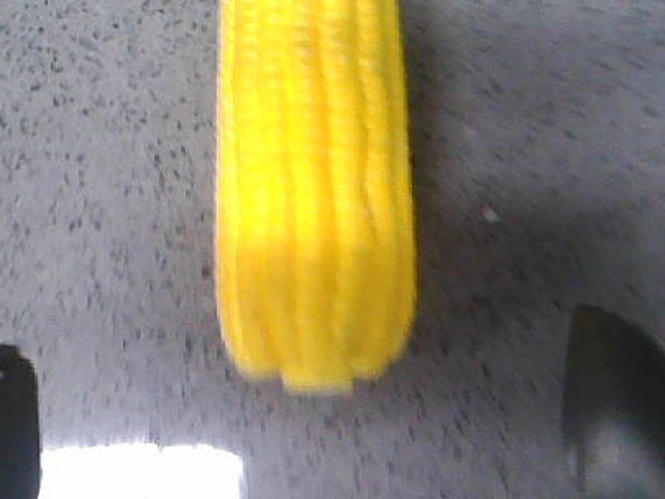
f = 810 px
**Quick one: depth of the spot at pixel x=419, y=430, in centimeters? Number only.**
23.2

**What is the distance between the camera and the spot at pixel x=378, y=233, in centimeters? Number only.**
18.9

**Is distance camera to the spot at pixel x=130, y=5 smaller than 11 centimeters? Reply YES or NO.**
NO

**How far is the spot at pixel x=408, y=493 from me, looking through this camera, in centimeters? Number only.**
23.1

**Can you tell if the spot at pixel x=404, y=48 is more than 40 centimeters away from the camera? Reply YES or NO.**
NO

